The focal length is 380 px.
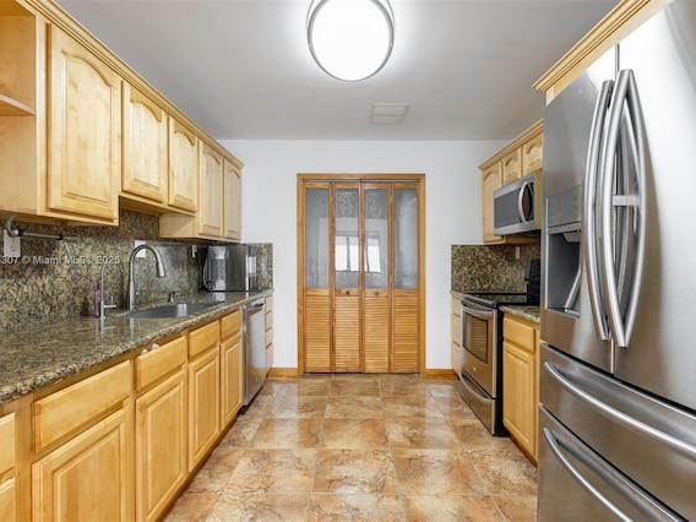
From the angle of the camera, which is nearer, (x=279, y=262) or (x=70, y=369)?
(x=70, y=369)

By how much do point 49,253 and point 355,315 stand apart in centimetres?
273

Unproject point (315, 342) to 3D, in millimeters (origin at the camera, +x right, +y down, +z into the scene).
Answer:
(-342, 867, 4043)

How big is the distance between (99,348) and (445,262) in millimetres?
3258

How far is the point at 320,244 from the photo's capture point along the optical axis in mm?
4077

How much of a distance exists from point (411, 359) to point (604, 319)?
10.4ft

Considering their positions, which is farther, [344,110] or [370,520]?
[344,110]

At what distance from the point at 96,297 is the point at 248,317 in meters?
1.16

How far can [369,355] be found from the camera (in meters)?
4.04

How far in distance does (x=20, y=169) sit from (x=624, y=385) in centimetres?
211

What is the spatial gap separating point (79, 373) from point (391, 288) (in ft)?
10.3

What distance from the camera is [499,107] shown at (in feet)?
10.1

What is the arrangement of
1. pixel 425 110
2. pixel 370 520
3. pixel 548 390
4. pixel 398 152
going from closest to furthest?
1. pixel 548 390
2. pixel 370 520
3. pixel 425 110
4. pixel 398 152

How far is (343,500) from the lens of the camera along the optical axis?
1917 mm

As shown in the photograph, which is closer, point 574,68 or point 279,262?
point 574,68

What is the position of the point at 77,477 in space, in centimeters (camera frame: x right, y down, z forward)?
(-82, 66, 118)

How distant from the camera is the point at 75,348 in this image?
134 cm

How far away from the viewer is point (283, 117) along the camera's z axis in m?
3.32

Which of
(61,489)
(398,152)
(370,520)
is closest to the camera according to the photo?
(61,489)

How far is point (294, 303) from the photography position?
13.3 ft

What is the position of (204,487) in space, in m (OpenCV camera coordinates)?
(-0.77, 1.21, 2.04)

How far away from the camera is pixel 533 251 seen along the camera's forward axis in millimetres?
3536

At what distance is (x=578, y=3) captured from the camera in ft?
5.78
